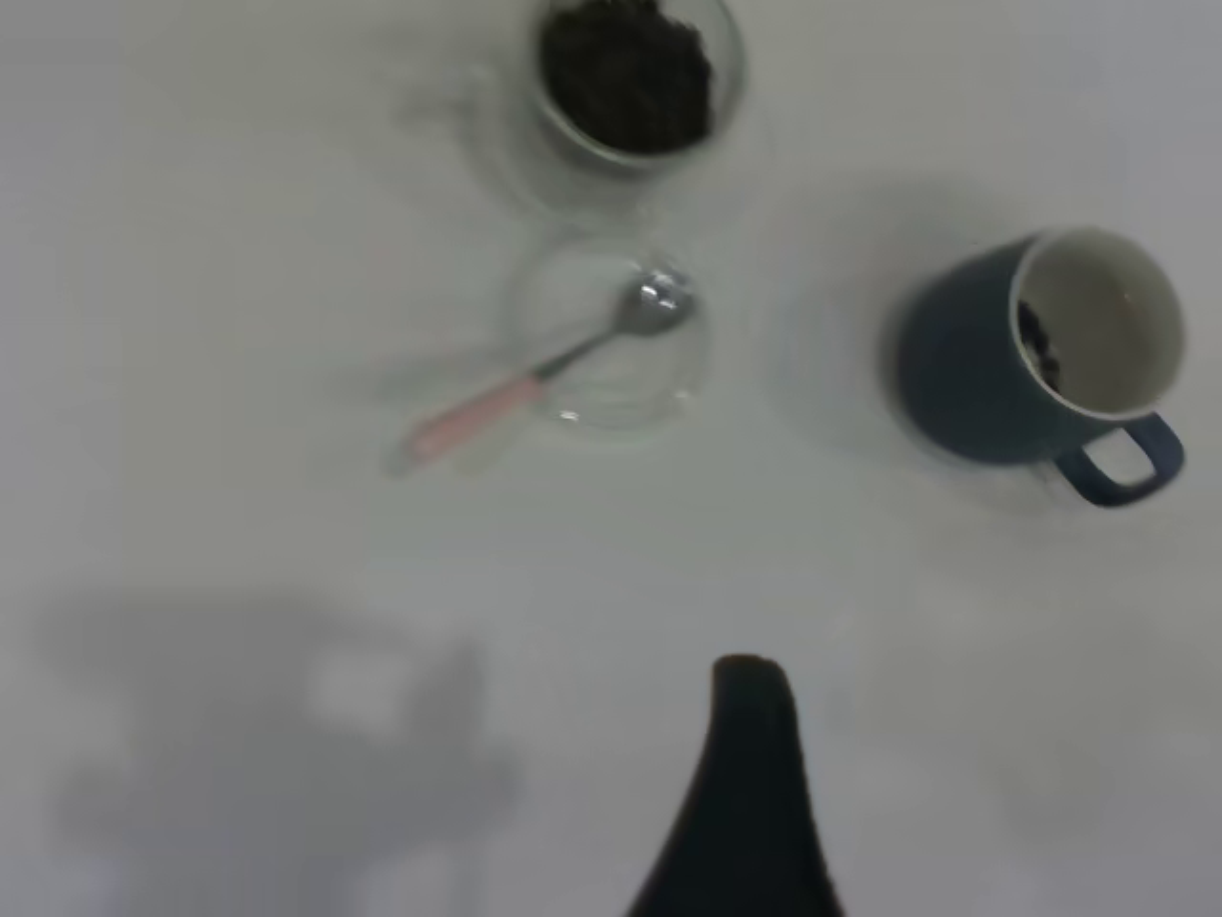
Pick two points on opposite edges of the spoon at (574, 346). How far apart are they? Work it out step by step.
True size: about 14.0 cm
Edge pixels: (407, 438), (691, 283)
Apparent size = sqrt((691 - 407)^2 + (438 - 283)^2) = 324 px
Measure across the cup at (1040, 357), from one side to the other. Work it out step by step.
True size: about 9.3 cm
Edge pixels: (1039, 462), (1043, 234)
Apparent size = sqrt((1043 - 1039)^2 + (462 - 234)^2) = 228 px
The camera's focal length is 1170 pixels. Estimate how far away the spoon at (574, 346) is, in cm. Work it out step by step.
Depth = focal length * true size / apparent size = 1170 * 14.0 / 324 = 50.6 cm
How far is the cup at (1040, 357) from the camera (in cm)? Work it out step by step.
Depth = focal length * true size / apparent size = 1170 * 9.3 / 228 = 47.7 cm
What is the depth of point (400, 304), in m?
0.474
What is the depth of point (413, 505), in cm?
45.9
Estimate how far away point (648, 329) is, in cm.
49.8
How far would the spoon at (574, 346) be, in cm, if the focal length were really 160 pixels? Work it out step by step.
Depth = focal length * true size / apparent size = 160 * 14.0 / 324 = 6.9 cm
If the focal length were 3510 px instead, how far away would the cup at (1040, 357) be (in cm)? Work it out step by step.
Depth = focal length * true size / apparent size = 3510 * 9.3 / 228 = 143.2 cm
